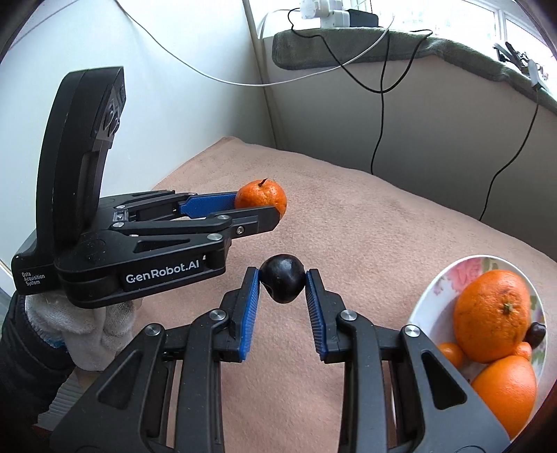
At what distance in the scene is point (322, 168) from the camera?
0.28 metres

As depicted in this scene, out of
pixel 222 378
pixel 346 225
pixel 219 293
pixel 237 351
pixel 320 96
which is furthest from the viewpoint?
pixel 320 96

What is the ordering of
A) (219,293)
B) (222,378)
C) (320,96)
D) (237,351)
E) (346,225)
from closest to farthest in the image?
(237,351) < (222,378) < (219,293) < (346,225) < (320,96)

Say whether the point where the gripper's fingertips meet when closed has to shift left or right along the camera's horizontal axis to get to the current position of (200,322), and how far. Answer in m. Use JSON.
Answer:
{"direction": "left", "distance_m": 0.032}

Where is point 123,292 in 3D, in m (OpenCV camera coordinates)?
(-0.065, 0.030, 0.068)

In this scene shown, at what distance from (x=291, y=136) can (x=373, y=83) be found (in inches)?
9.50

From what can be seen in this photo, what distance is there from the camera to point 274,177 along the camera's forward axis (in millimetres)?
286

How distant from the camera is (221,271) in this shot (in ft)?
0.31

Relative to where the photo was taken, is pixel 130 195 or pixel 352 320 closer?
pixel 352 320

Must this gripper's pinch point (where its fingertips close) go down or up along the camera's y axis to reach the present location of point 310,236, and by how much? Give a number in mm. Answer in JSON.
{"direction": "up", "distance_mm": 21}

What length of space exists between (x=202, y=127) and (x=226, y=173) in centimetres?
12.4

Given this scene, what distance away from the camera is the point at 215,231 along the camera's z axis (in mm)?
109

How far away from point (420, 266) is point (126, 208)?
0.24 m

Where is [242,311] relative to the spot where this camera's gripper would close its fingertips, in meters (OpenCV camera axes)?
(-0.016, 0.001, -0.048)

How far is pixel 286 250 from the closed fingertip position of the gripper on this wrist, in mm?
77

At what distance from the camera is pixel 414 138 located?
0.29 meters

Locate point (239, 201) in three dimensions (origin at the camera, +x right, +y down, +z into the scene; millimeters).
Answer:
(-31, -14, 162)

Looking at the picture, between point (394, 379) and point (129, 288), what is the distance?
11.1cm

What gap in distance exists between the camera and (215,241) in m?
0.09

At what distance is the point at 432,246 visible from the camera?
17.4cm

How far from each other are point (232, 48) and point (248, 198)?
0.36 m

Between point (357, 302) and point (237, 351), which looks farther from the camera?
point (357, 302)

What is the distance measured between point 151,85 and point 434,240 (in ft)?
1.41

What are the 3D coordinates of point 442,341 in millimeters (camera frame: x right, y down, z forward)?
(124, 93, 108)

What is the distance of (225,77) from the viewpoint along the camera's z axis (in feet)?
1.11

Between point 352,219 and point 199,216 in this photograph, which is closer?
point 199,216

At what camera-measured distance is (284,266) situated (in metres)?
0.11
